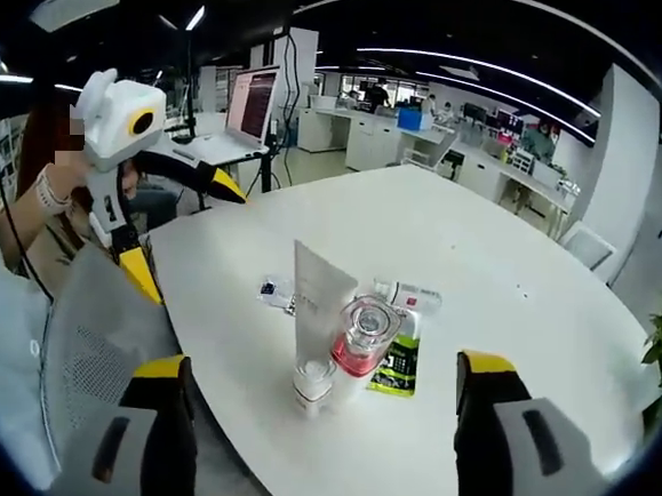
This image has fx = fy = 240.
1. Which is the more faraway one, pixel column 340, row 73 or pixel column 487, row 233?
pixel column 340, row 73
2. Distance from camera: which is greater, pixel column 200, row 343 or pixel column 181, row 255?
pixel column 181, row 255
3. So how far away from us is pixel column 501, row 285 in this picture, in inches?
17.4 inches
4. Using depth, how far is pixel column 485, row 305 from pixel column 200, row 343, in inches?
19.5 inches
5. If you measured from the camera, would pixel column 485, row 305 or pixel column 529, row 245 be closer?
pixel column 485, row 305
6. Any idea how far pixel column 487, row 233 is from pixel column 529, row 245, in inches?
7.9 inches
